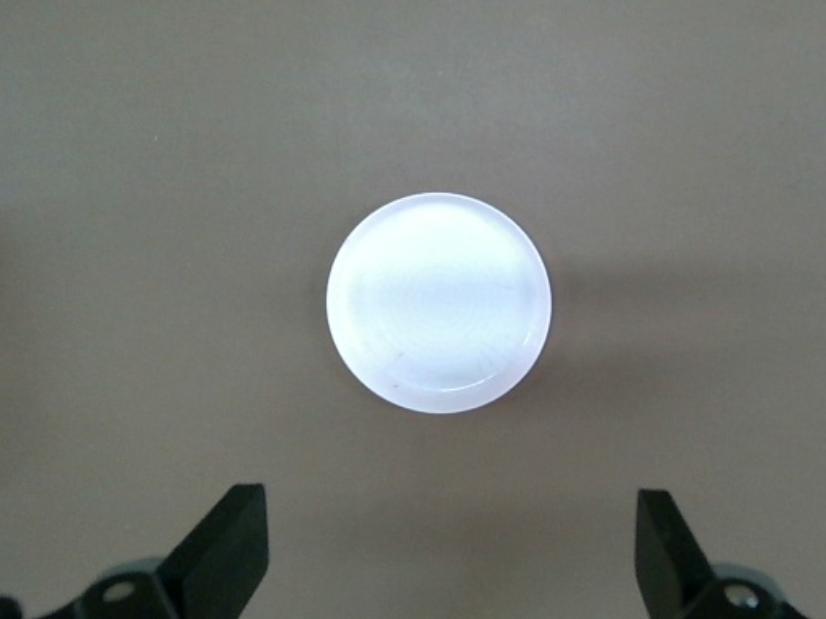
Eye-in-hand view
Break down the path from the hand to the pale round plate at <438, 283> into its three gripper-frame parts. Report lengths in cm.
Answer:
3.7 cm to the left, 0.8 cm up and 37.7 cm forward
